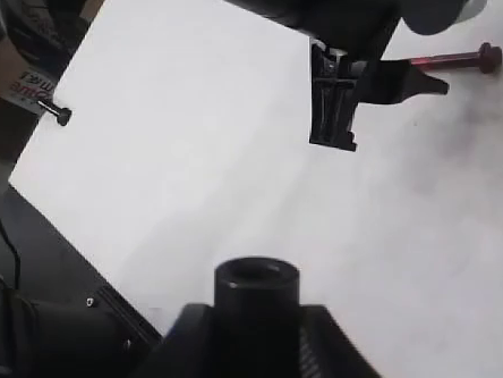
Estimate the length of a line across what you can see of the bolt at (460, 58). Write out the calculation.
True size ≈ 6.0 cm
Edges: (415, 58), (502, 58)
Size in pixels = 502 - 415 = 87 px
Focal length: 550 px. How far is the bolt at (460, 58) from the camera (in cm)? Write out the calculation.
Distance from the camera = focal length × true size / size in pixels = 550 × 6.0 / 87 = 37.9 cm
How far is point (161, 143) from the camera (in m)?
0.561
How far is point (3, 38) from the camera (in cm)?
181.6
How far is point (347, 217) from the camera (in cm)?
40.7
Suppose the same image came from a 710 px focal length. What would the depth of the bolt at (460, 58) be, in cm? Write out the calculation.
Distance from the camera = focal length × true size / size in pixels = 710 × 6.0 / 87 = 49.0 cm
